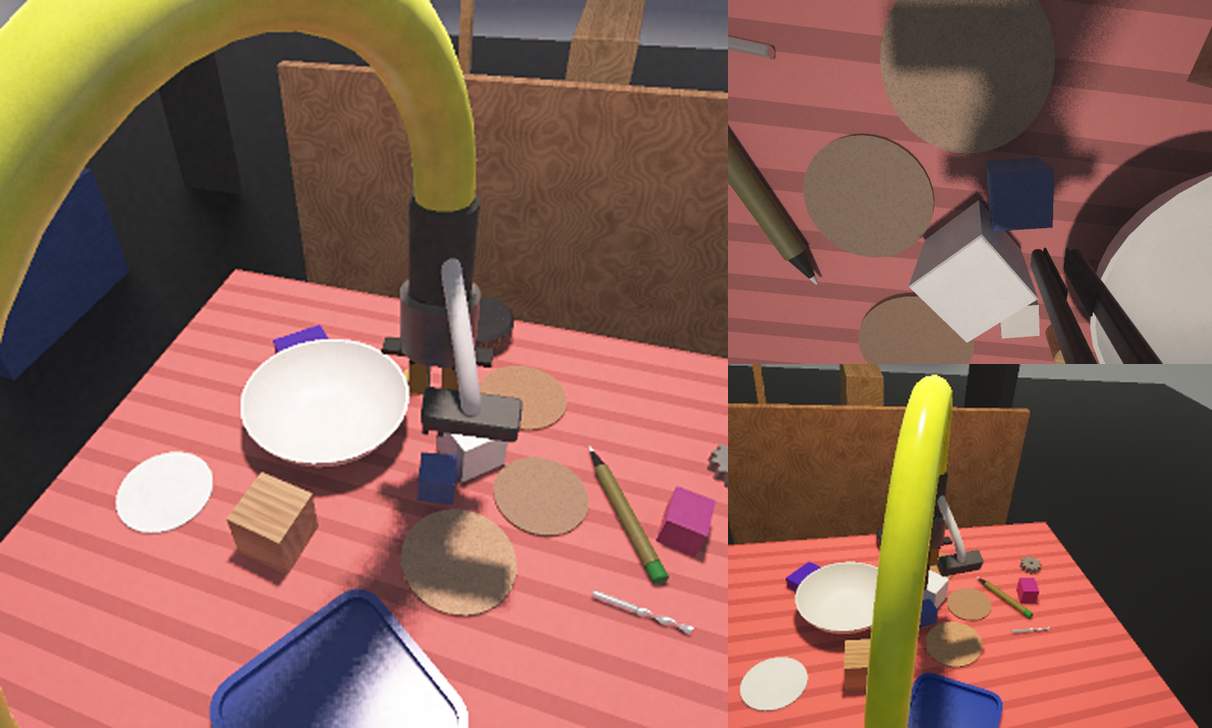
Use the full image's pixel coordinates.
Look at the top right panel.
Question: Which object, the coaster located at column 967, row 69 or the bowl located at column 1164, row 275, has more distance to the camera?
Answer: bowl

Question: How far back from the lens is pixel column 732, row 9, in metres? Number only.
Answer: 0.141

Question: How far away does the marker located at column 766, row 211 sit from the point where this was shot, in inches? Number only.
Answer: 6.4

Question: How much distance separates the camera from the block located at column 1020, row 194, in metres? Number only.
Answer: 0.135

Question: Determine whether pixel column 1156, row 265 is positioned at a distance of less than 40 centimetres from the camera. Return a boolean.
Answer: True

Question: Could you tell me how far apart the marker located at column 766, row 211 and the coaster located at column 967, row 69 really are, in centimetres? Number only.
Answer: 15.9

